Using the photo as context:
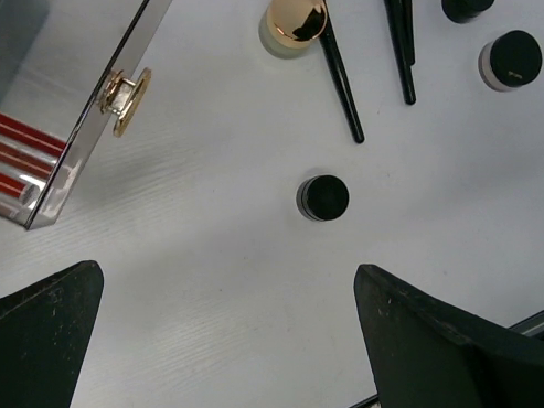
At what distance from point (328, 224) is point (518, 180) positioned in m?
0.246

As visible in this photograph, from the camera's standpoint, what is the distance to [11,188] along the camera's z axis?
22.6 cm

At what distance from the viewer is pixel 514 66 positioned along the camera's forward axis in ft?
1.634

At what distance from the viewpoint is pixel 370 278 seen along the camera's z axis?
0.136m

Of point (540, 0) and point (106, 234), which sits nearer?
point (106, 234)

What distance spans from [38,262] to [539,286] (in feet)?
1.829

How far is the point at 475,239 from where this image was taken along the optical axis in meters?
0.508

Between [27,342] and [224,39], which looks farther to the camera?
[224,39]

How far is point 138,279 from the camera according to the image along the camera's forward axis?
1.327 ft

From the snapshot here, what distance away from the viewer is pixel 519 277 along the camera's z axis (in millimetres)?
523

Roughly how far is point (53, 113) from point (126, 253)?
0.481ft

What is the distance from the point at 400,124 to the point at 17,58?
386 mm

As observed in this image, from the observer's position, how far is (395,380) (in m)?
0.112

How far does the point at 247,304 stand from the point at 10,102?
0.966ft

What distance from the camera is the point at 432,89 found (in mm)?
499

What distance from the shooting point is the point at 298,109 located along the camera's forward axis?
455 millimetres

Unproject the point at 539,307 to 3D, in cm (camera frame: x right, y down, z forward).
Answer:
(32.0, 12.4, 52.9)

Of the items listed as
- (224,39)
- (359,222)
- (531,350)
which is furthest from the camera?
(359,222)

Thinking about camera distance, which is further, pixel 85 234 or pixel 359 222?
pixel 359 222

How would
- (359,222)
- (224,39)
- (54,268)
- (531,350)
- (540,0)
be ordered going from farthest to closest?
1. (540,0)
2. (359,222)
3. (224,39)
4. (54,268)
5. (531,350)

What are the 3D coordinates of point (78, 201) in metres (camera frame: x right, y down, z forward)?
(-0.181, -0.003, 0.392)

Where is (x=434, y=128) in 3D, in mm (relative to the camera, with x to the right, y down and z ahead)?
(181, -84, 498)

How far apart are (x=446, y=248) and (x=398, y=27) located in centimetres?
24.9
